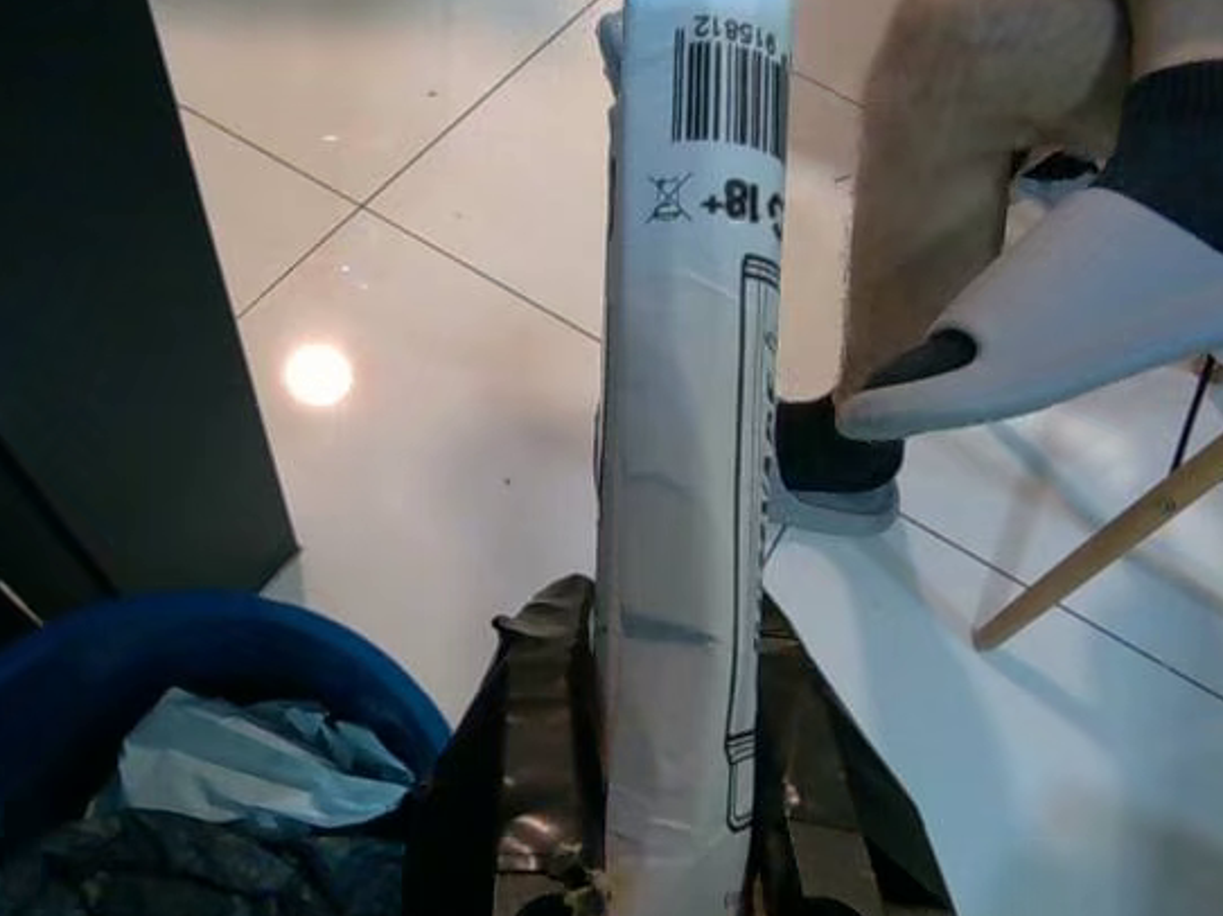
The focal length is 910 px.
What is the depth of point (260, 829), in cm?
48.3
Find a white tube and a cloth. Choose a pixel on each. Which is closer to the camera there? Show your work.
White tube: at (698, 122), depth ≈ 6.6 cm
Cloth: at (278, 765), depth ≈ 48.3 cm
Comparison: 6.6 < 48.3
Closer to the camera: white tube
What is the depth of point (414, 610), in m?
0.75
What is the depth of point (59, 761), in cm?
49.3
